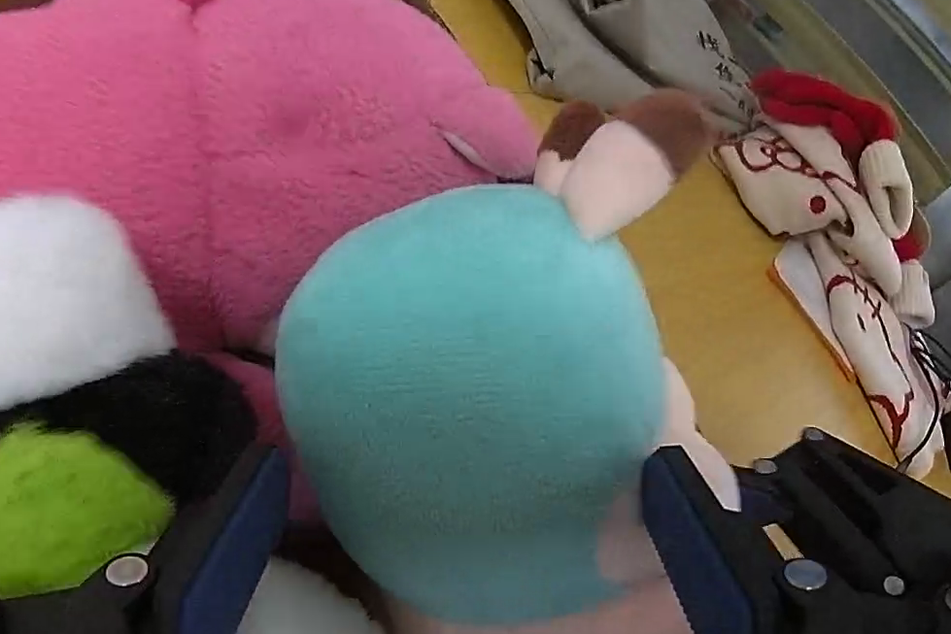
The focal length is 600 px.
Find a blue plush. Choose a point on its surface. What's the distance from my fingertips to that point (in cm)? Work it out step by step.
Where the fingertips would meet: pixel (459, 445), depth: about 13.1 cm
Blue plush: pixel (470, 356), depth: about 12.0 cm
Forward = object depth - fingertip depth = 12.0 - 13.1 = -1.1 cm
Right of the fingertips: about 0.2 cm
Down from the fingertips: about -2.1 cm
Straight-line distance = sqrt(forward^2 + right^2 + down^2) = sqrt((-1.1)^2 + 0.2^2 + (-2.1)^2) = 2.4 cm
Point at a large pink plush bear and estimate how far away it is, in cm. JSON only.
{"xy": [217, 84], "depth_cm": 15.2}
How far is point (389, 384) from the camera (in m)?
0.124
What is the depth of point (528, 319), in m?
0.120
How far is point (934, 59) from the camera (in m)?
0.471
